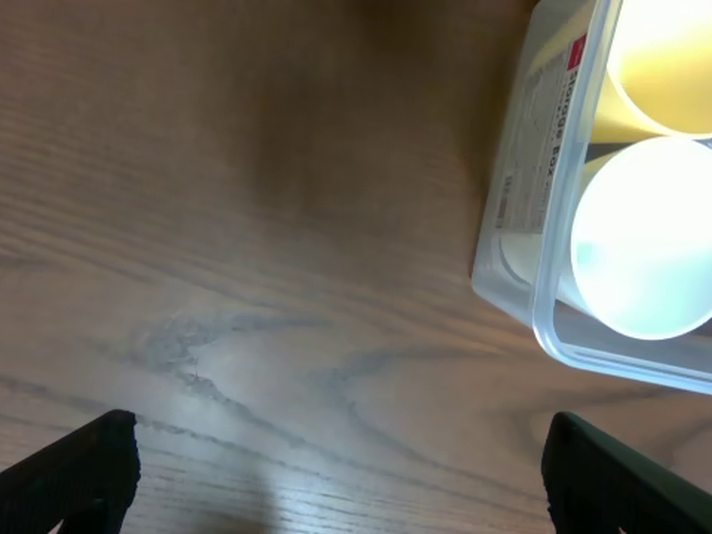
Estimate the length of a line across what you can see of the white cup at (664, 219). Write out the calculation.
Actual span ≈ 7.7 cm
Endpoints: (637, 339), (684, 138)
Span in the image = sqrt((684 - 637)^2 + (339 - 138)^2) = 206 px
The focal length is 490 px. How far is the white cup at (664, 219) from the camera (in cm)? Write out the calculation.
Depth = focal length * actual span / span in the image = 490 * 7.7 / 206 = 18.3 cm
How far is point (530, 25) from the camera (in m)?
0.255
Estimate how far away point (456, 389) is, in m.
0.276
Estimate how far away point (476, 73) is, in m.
0.259
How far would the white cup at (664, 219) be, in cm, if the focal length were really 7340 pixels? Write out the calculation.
Depth = focal length * actual span / span in the image = 7340 * 7.7 / 206 = 274.4 cm
